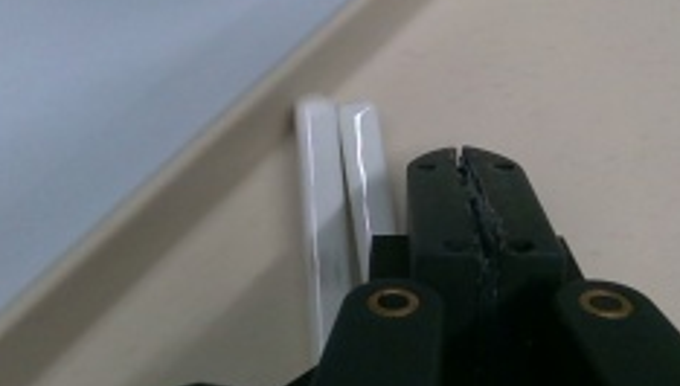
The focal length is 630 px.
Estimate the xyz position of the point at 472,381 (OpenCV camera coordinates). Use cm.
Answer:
(1.6, 2.3, 7.6)

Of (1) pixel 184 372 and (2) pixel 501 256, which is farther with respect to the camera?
(1) pixel 184 372

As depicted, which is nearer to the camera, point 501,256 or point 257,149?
point 501,256

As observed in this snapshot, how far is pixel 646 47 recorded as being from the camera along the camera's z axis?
5.19 inches

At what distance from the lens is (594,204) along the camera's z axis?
12.0cm

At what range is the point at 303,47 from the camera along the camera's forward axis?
0.118m

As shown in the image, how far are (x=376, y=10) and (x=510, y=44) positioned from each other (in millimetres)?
30

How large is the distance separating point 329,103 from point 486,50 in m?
0.036

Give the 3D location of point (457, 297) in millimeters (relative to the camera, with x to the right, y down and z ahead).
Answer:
(14, 12, 74)

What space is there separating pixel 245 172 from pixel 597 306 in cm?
7.0

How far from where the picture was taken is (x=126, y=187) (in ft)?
0.401

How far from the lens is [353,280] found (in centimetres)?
11.2

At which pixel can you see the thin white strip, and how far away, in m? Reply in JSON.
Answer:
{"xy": [326, 207], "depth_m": 0.117}

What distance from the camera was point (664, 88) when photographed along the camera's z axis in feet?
0.422

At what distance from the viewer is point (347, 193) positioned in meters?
0.119

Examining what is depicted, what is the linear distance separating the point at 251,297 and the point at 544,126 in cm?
6.6

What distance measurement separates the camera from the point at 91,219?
120mm
